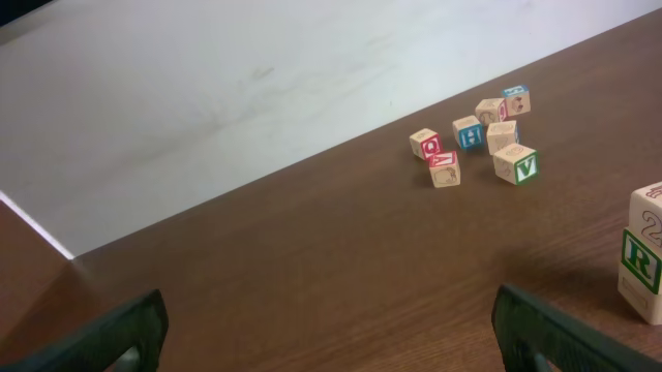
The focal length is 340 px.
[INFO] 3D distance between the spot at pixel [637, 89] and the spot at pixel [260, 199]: 55 cm
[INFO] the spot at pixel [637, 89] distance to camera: 42 cm
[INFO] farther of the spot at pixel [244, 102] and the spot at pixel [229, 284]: the spot at pixel [244, 102]
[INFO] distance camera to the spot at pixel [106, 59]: 52 cm
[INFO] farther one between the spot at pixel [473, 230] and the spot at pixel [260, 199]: the spot at pixel [260, 199]
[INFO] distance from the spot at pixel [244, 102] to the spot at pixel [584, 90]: 51 cm
